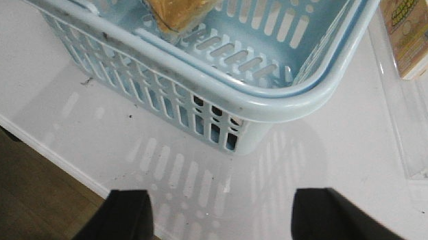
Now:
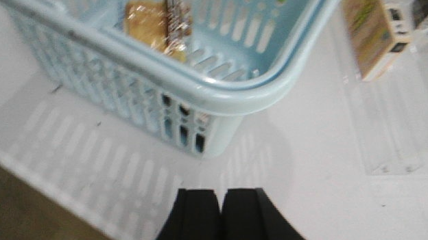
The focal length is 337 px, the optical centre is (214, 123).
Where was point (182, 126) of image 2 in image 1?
[213, 125]
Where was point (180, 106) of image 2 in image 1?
[212, 107]
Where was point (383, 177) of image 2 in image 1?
[421, 182]
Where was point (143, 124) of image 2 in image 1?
[174, 119]
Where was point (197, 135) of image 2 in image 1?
[229, 134]
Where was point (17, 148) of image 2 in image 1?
[51, 137]
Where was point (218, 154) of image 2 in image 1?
[248, 152]
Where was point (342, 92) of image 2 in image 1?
[381, 90]
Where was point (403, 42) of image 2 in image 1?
out of view
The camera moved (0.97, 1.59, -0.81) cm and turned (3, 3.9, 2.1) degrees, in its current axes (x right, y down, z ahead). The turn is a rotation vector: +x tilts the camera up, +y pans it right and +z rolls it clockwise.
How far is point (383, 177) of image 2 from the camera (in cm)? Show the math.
Match in image 1: (421, 182)
Lens distortion: small
Without the rotation = (421, 182) rotated by (-3, -3.9, -2.1) degrees = (395, 191)
Shift in y = 191 - 177 = 14 px
Pixels from centre = 191 - 123 = 68 px
Depth = (focal length · move down - pixels from centre · move ahead) / shift = (337 · 1.59 - 68 · (-0.81)) / 14 = (535.83 - (-55.08)) / 14 = 590.91 / 14 = 42.2 cm
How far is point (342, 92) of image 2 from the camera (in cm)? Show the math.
Match in image 1: (381, 90)
Lens distortion: small
Without the rotation = (381, 90) rotated by (-3, -3.9, -2.1) degrees = (352, 103)
Shift in y = 103 - 92 = 11 px
Pixels from centre = 103 - 123 = -20 px
Depth = (focal length · move down - pixels from centre · move ahead) / shift = (337 · 1.59 - (-20) · (-0.81)) / 11 = (535.83 - 16.2) / 11 = 519.63 / 11 = 47.2 cm
